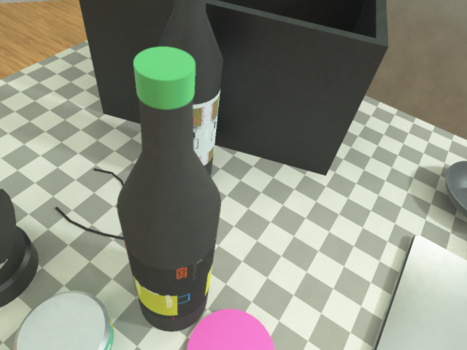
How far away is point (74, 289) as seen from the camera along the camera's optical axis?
1.287 feet

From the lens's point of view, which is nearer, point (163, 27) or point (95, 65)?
point (163, 27)

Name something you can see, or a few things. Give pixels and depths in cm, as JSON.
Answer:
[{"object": "bottle", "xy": [168, 197], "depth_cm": 21.8}]

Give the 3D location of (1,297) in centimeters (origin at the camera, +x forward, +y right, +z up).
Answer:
(35.8, -23.7, -12.6)

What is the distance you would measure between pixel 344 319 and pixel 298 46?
32.4cm

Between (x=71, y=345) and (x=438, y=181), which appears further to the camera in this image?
(x=438, y=181)

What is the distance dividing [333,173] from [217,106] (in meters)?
0.24

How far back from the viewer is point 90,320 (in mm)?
340

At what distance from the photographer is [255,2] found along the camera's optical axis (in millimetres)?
630

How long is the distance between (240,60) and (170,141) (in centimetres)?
28.5

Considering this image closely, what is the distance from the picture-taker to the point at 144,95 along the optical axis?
0.17 metres

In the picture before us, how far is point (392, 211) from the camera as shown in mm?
518

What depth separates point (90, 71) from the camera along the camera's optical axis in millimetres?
657

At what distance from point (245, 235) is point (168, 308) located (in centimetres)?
16.6

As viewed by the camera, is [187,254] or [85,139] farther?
[85,139]

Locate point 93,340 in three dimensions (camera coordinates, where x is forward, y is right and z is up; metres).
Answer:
(0.329, -0.132, -0.156)

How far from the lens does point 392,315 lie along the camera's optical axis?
0.40 m

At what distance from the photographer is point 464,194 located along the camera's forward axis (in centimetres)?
55.3
